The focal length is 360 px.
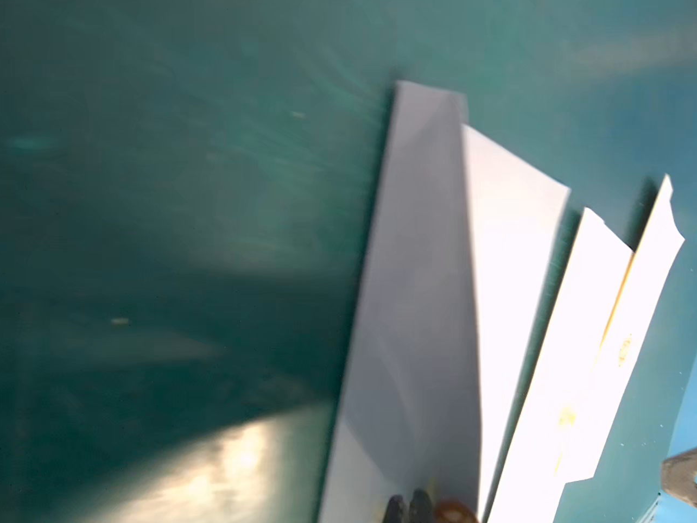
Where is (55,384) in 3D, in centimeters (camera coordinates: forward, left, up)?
(7.9, 5.5, -2.2)

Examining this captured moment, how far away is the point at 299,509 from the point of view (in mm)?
117

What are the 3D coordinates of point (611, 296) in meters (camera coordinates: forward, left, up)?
(0.223, -0.182, -0.022)

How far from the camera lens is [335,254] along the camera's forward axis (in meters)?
0.106

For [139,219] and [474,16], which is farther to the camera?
[474,16]

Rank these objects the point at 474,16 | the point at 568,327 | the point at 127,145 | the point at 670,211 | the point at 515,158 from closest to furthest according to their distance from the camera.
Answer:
the point at 127,145 < the point at 474,16 < the point at 515,158 < the point at 568,327 < the point at 670,211

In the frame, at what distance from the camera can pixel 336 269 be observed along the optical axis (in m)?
0.107

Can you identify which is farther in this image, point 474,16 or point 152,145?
point 474,16

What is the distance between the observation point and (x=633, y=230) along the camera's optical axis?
8.87 inches

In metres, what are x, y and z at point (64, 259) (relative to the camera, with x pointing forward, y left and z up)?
(0.077, 0.050, 0.000)

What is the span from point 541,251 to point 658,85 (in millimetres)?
140

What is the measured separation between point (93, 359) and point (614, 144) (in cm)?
23.8

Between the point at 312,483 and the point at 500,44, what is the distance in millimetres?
153

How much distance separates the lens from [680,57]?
0.686ft

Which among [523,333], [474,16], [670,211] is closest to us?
[474,16]

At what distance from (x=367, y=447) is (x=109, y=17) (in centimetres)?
11.7

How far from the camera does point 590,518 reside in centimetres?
31.5

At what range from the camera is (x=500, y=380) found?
0.549 feet

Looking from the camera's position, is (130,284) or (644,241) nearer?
(130,284)

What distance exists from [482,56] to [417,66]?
0.031m

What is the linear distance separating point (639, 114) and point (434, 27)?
169 millimetres

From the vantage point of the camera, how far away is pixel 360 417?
0.385 ft

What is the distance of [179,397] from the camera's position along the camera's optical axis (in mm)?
92
